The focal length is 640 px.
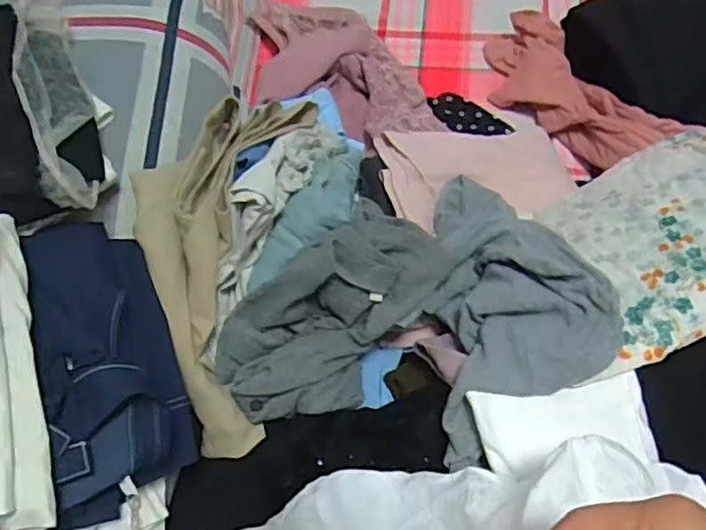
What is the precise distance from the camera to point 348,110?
937mm

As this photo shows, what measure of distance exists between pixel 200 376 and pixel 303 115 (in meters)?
0.318

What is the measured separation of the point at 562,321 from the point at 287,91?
555 mm

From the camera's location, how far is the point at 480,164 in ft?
2.425

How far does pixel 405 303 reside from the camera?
2.062ft

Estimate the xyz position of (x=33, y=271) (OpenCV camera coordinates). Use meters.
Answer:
(-0.269, 0.006, 0.534)

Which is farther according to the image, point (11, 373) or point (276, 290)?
point (276, 290)

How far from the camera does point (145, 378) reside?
502mm

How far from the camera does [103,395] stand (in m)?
0.475

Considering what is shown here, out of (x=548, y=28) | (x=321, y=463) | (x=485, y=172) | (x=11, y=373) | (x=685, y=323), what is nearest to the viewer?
(x=11, y=373)

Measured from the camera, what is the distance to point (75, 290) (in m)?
0.535

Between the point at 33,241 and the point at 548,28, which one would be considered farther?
the point at 548,28

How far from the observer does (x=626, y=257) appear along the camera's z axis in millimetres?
560

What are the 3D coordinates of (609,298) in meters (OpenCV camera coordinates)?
(0.212, 0.028, 0.526)

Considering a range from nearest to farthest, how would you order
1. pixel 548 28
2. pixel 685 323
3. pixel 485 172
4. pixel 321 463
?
pixel 685 323
pixel 321 463
pixel 485 172
pixel 548 28

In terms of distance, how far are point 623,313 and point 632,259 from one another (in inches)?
2.07

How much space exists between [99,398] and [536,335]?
35.6 cm

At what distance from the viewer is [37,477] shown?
1.417 feet

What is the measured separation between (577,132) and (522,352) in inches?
17.05

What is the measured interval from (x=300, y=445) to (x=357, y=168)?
30.8cm

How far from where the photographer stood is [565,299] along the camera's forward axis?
0.547m

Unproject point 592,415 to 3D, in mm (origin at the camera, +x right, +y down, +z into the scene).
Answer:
(202, 127, 535)

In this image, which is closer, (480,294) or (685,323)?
(685,323)
